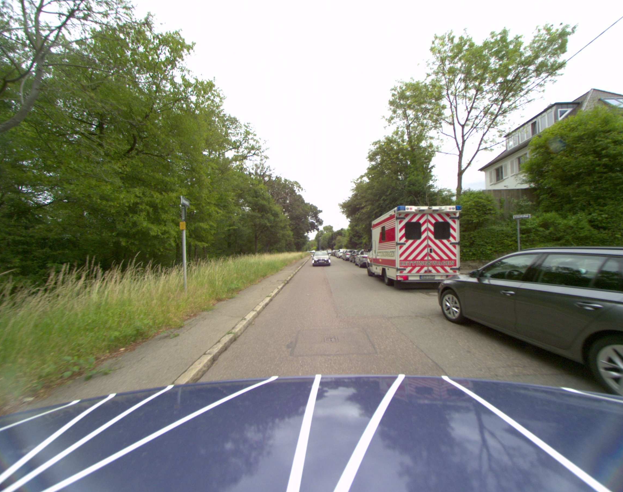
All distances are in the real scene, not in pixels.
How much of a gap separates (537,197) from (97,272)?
76.0ft

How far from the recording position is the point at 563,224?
1195 centimetres

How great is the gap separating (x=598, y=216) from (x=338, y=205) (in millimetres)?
20088

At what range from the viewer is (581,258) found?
38.5 feet

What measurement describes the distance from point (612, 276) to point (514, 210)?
15.9 m

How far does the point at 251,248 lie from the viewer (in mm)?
30211

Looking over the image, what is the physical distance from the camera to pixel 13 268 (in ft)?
23.8

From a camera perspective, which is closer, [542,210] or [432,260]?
[432,260]

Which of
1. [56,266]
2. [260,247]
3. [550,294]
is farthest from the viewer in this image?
[260,247]

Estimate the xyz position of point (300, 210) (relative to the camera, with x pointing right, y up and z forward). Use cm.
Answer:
(-262, 908, 6477)

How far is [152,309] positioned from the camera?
504cm

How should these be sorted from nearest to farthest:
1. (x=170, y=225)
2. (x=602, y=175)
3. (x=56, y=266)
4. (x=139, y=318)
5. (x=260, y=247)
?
(x=139, y=318)
(x=56, y=266)
(x=170, y=225)
(x=602, y=175)
(x=260, y=247)

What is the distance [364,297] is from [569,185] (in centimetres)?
1421

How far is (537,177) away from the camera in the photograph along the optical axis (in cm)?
1421

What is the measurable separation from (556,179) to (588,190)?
2219mm

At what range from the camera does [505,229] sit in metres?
13.3

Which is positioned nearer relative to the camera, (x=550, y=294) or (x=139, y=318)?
(x=550, y=294)

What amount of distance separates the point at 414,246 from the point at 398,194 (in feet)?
47.6

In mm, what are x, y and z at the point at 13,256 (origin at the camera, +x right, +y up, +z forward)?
(-8486, -322, 7308)

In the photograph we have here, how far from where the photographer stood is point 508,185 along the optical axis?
865 inches

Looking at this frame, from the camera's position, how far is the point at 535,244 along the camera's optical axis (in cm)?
1249

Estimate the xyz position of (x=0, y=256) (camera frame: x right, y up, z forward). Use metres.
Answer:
(-9.28, -0.31, 7.68)

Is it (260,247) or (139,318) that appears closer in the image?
(139,318)
